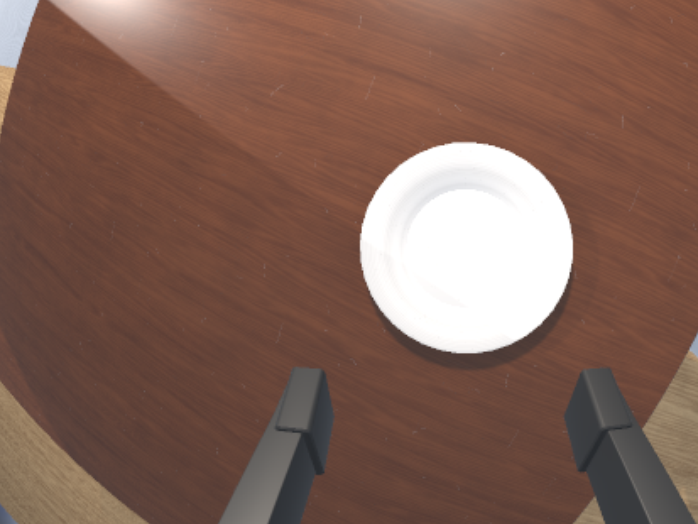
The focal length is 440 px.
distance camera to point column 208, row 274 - 0.49 m
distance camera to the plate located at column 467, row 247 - 0.39 m
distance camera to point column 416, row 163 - 0.38 m
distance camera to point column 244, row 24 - 0.43 m
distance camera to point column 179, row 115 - 0.47 m
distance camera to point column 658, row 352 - 0.35 m
